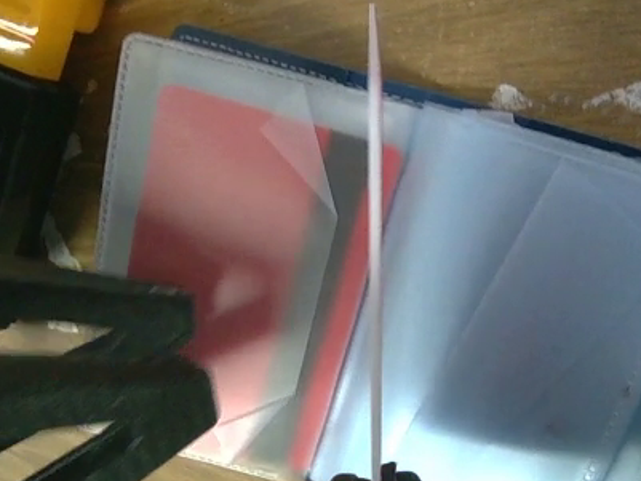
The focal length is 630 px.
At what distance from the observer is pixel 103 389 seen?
104 millimetres

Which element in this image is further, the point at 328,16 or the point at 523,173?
the point at 328,16

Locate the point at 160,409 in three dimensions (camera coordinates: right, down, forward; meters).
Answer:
(-0.028, 0.030, 0.111)

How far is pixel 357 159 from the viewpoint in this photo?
0.14 metres

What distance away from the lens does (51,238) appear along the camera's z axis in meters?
0.24

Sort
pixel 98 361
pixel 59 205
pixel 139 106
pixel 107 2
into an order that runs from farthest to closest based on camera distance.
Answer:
1. pixel 59 205
2. pixel 107 2
3. pixel 139 106
4. pixel 98 361

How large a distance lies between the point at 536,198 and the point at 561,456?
4.9 centimetres

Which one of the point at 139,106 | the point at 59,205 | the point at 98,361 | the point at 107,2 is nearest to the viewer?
the point at 98,361

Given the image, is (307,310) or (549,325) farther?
(307,310)

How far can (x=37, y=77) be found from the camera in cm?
18.3

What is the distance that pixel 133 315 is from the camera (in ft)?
0.45

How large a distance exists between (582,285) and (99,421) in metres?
0.09

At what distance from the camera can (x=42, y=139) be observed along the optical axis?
0.20 meters

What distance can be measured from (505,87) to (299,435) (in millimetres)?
94

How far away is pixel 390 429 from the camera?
0.438ft

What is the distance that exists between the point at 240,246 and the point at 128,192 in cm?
2.8

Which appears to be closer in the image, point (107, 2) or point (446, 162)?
point (446, 162)

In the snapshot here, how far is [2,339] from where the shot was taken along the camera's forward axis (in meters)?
0.26

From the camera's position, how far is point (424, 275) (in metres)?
0.13

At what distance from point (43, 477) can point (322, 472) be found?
0.212 ft

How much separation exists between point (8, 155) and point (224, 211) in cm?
8.5

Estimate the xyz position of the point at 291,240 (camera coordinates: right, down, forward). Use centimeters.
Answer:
(-0.6, 0.0, 14.0)

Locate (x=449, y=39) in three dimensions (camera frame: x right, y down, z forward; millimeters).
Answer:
(29, -44, 139)
